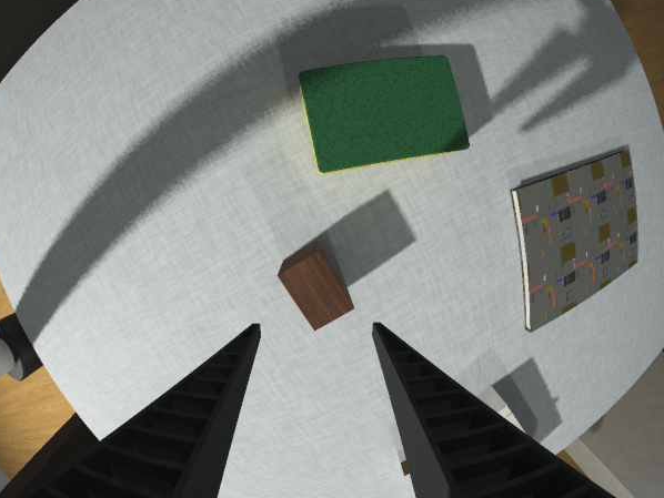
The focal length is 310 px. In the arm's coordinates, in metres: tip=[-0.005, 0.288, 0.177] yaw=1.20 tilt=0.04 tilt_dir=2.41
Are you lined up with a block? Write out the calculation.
Block: pixel (315, 285)
Where the gripper would land: (314, 277)
Error right in the picture ≈ 0.000 m
Error up in the picture ≈ -0.005 m
Picture right, in the arm's axes = (cos(yaw), sin(yaw)) = (cos(1.20), sin(1.20)) = (0.362, 0.932)
Picture up, in the arm's axes = (-sin(yaw), cos(yaw)) = (-0.932, 0.362)
Move = error right × picture right + error up × picture up = 0.000 × (0.362, 0.932) + (-0.005) × (-0.932, 0.362) = (0.005, -0.002) m
Goal = tip + move = (-0.005, 0.288) + (0.005, -0.002) = (0.000, 0.286) m
Distance to move = √(0.005² + (-0.002)²) = 0.005 m
Lined up (within 0.02 m)? 0.005 < 0.02, so yes
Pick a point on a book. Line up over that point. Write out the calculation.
Book: pixel (574, 235)
Where the gripper would land: (314, 277)
Error right in the picture ≈ 0.264 m
Error up in the picture ≈ 0.019 m
Picture right, in the arm's axes = (cos(yaw), sin(yaw)) = (cos(1.20), sin(1.20)) = (0.362, 0.932)
Picture up, in the arm's axes = (-sin(yaw), cos(yaw)) = (-0.932, 0.362)
Move = error right × picture right + error up × picture up = 0.264 × (0.362, 0.932) + 0.019 × (-0.932, 0.362) = (0.078, 0.253) m
Goal = tip + move = (-0.005, 0.288) + (0.078, 0.253) = (0.073, 0.541) m
Distance to move = √(0.078² + 0.253²) = 0.265 m
Lined up before moving (within 0.02 m)? 0.265 ≥ 0.02, so no
